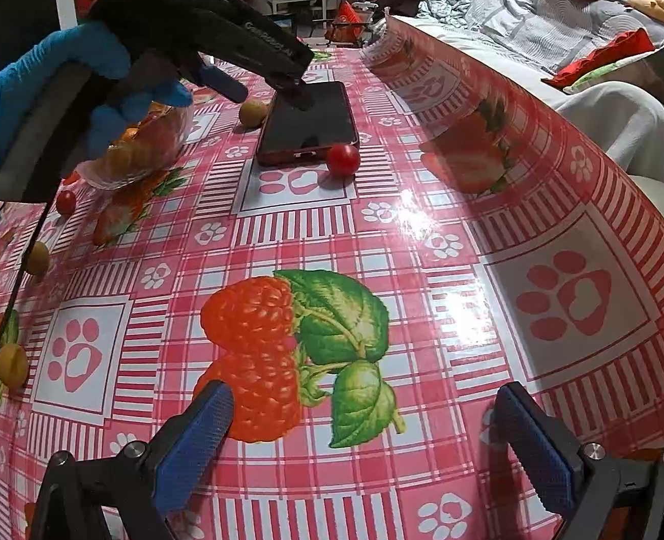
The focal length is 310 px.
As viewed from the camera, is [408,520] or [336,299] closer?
[408,520]

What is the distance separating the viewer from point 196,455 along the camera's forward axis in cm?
7.6

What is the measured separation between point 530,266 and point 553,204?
0.120ft

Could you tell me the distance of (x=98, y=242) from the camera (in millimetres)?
177

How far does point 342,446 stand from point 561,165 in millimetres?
164

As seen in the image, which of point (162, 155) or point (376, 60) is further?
point (376, 60)

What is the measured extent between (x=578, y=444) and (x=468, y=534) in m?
0.05

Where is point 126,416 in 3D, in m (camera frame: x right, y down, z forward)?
(-0.092, 0.060, 0.105)

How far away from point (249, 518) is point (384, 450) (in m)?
0.06

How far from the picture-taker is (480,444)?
9.0 centimetres

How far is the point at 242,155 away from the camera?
0.22 meters

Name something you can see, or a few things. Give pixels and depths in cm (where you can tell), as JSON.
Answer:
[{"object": "clear plastic container", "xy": [140, 148]}, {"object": "table", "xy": [537, 210], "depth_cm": 13.6}, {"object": "red cherry tomato", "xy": [342, 160], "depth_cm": 18.1}]

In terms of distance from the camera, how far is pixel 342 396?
10.8 centimetres

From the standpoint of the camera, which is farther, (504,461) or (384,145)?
(384,145)

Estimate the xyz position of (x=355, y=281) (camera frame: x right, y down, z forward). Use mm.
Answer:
(11, 5, 140)

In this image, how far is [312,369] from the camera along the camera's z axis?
116 mm

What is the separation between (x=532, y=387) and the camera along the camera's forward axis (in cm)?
10.0

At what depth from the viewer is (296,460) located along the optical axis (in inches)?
3.71
